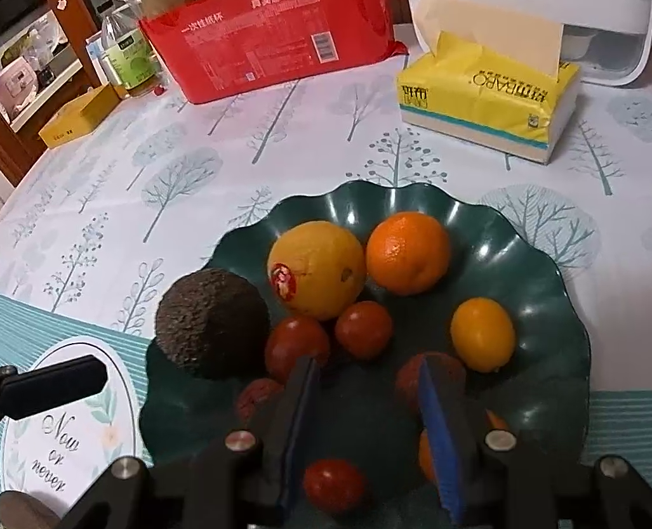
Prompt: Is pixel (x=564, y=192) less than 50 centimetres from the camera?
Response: yes

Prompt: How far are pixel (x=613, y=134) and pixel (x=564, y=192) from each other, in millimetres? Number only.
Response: 99

